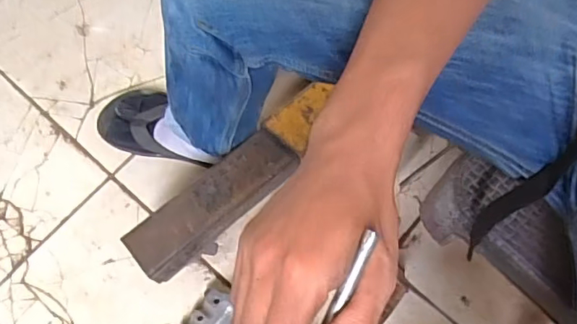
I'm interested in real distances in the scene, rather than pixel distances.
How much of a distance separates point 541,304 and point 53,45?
0.831 m

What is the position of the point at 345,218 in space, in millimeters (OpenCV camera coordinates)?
(28, 28, 260)

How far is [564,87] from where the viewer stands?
16.12 inches

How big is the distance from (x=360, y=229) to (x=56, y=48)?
0.810 metres

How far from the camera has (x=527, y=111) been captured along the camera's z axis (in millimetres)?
417

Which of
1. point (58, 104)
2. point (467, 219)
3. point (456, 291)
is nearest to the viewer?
point (467, 219)

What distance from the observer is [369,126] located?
0.287 metres

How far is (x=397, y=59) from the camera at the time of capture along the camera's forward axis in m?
0.296

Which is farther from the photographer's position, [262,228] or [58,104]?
[58,104]

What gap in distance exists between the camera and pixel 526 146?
1.432 feet

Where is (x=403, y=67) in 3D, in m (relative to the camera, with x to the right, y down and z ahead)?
(0.064, -0.053, 0.295)

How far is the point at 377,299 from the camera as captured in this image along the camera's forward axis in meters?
0.254

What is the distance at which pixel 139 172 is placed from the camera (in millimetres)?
840

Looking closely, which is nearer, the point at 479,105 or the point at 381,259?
the point at 381,259

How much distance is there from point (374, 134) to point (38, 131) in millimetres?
722

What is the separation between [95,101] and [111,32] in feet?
0.439

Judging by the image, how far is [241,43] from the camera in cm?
42.6

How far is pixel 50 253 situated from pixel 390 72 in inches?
26.44

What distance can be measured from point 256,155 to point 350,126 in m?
0.390

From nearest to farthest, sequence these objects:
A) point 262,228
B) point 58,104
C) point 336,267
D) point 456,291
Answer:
1. point 336,267
2. point 262,228
3. point 456,291
4. point 58,104

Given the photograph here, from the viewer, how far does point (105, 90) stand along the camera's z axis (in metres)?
0.869

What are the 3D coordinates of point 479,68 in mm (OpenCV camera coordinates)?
(146, -72, 404)

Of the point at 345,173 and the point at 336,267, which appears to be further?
the point at 345,173
